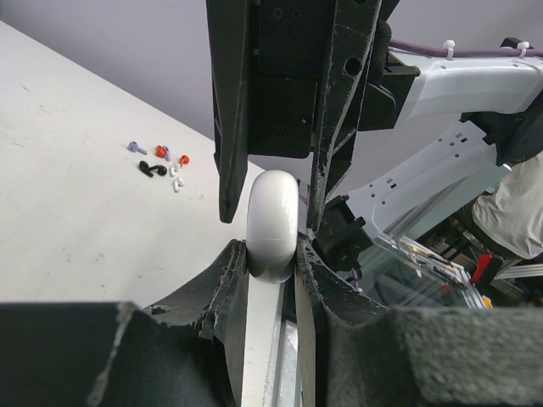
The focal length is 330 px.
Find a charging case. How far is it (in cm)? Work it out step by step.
Pixel: (273, 213)
Endpoints: (268, 281), (276, 170)
Apparent size = sqrt((276 - 268)^2 + (281 - 170)^2) = 111 px
Physical size ≈ 4.4 cm
Distance from the camera = focal length * physical size / apparent size = 330 * 4.4 / 111 = 13.1 cm
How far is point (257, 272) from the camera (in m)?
0.128
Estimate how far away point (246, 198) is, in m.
0.630
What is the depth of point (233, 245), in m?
0.133
